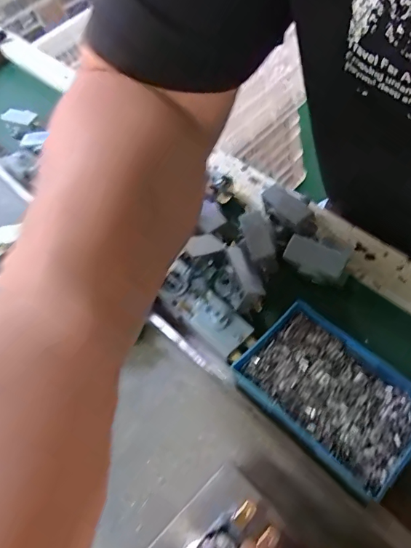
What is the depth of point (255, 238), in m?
0.340
